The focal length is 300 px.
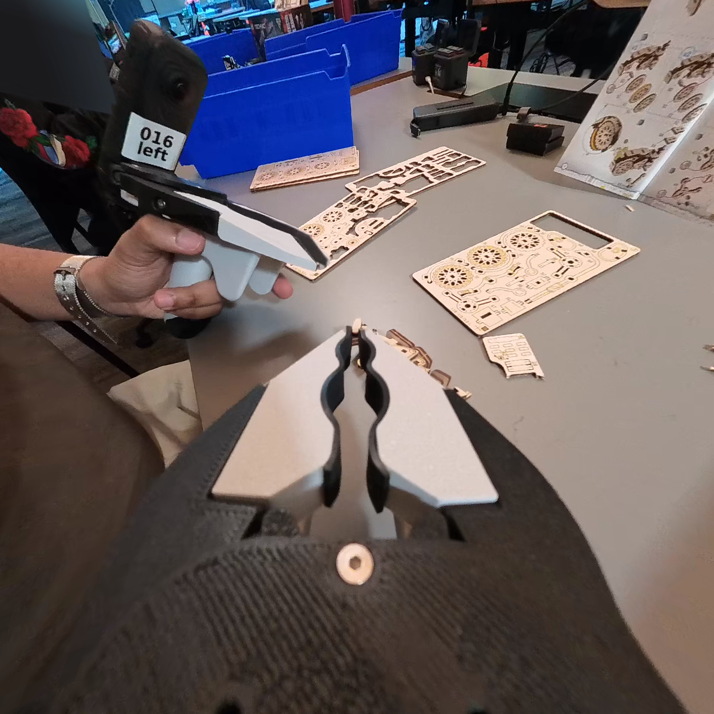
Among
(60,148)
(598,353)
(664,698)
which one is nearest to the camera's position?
(664,698)

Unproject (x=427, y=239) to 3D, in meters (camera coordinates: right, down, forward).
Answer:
(0.073, -0.121, 0.308)

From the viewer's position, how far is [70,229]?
920 millimetres

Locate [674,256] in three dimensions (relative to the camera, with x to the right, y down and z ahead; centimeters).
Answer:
(25.5, -8.1, 24.1)

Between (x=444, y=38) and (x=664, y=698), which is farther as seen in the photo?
(x=444, y=38)

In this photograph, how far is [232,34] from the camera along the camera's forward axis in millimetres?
1082

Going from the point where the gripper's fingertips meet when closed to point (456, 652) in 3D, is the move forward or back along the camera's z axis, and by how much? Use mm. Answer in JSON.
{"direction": "back", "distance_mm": 112}

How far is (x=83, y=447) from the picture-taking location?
0.731 ft

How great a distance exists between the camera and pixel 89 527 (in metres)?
0.197

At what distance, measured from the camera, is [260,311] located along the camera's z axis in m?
0.279

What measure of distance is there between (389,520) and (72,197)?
1.204 meters

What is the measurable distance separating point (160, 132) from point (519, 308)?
29.4cm

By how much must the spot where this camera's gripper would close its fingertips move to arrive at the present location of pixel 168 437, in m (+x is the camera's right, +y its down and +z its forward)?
(-0.184, 0.093, 0.140)

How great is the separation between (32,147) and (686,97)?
117.0 cm

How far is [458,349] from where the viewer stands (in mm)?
218

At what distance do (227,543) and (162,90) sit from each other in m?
0.276

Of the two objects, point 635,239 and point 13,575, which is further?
point 635,239

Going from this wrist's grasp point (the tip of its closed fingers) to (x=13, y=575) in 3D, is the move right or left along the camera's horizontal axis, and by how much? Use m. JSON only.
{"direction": "left", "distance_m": 0.184}

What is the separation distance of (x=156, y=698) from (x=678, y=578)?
0.629 feet

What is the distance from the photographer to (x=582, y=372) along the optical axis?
192 millimetres

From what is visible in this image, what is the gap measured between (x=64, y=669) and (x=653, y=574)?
0.196 metres

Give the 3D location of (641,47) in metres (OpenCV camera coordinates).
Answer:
(0.244, -0.266, 0.257)

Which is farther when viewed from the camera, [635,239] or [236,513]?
[635,239]

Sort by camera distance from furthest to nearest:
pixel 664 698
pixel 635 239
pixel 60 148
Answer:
pixel 60 148
pixel 635 239
pixel 664 698

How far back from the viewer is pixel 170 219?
196 mm

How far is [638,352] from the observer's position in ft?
0.636

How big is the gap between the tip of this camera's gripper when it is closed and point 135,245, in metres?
0.177
